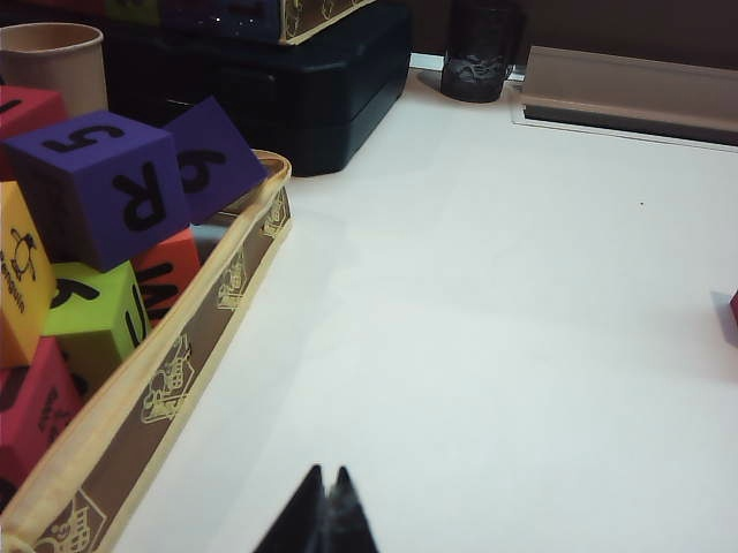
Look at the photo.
(1) Need to know the nearer one: the point at (375, 123) or the point at (99, 38).
Solution: The point at (99, 38)
(2) How much distance separates the camera from the point at (679, 274)?
Solution: 0.364m
(3) distance from camera to the point at (527, 403)?
Solution: 0.265m
(4) Is the point at (685, 184) further away from the camera than the point at (93, 330)?
Solution: Yep
(5) Say whether the point at (30, 32) is located less than 0.9m from the camera that shot this.
Solution: Yep
(6) Distance between the point at (30, 32) and the point at (375, 123) please
Solution: 0.291m
